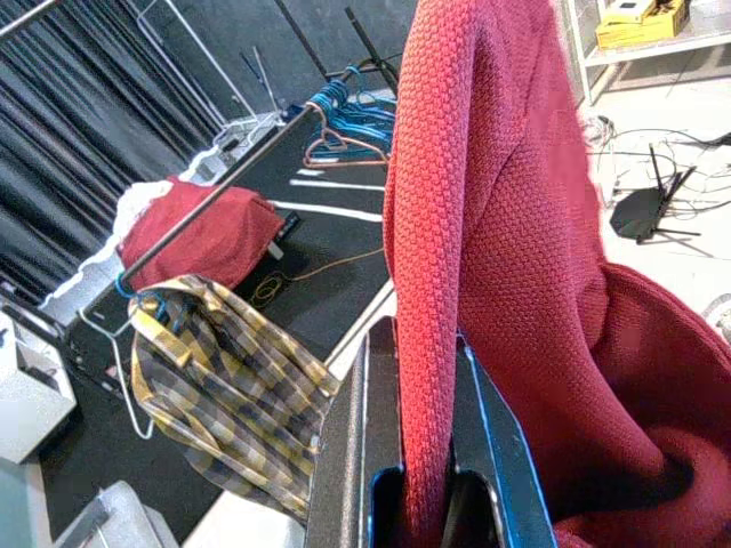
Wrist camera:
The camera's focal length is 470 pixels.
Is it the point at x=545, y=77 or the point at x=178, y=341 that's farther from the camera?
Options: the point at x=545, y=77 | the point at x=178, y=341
the point at x=178, y=341

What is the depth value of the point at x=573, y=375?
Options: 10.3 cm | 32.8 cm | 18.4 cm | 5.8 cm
10.3 cm

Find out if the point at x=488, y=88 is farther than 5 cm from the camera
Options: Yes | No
Yes

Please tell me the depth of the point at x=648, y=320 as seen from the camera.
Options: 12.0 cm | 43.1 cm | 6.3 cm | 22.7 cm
12.0 cm

